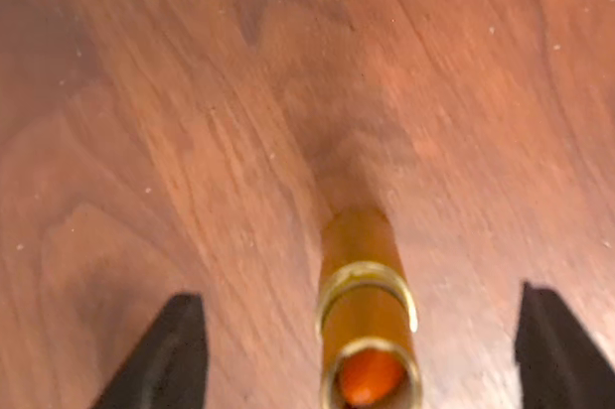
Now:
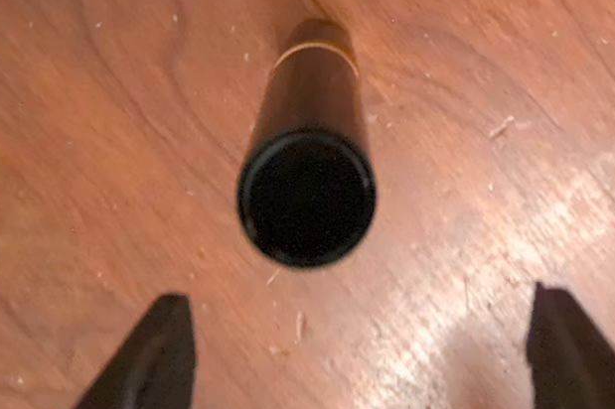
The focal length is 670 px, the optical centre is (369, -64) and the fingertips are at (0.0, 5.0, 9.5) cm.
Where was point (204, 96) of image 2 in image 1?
out of view
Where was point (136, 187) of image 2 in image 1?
[554, 223]
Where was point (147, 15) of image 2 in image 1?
[605, 49]
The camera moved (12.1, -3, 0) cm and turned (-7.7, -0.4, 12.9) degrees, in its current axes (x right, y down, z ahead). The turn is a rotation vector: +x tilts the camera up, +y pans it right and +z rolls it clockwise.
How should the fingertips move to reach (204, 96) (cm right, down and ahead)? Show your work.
Same point in image 1: out of view, so can't triangulate
Estimated depth ≈ 17.5 cm
Right of the camera ≈ -4.3 cm
Down from the camera ≈ 3.9 cm
Offset = (right, down, depth) − fingertips = (-4.3, 3.9, 17.5) − (0.0, 5.0, 9.5) = (-4.3, -1.1, 8.0) cm
If I closed now, would that point be between the fingertips? no
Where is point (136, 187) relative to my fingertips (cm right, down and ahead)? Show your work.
Same point in image 1: (554, 223)
Lens distortion: small
Without the rotation = (554, 223) rotated by (7.7, 0.4, -12.9) degrees = (598, 77)
Parallax in x = 598 − 136 = 462 px
Pixels from centre = 598 − 369 = 229 px
Depth = (focal length × move right − pixels from centre × move ahead) ÷ parallax = (670 × 12.1 − 229 × 0) ÷ 462 = (8107 − 0) ÷ 462 = 8107 ÷ 462 = 17.5 cm
Right of the camera ≈ -6.1 cm
Down from the camera ≈ 6.2 cm
Offset = (right, down, depth) − fingertips = (-6.1, 6.2, 17.5) − (0.0, 5.0, 9.5) = (-6.1, 1.2, 8.0) cm
If I closed now, would that point be between the fingertips? no
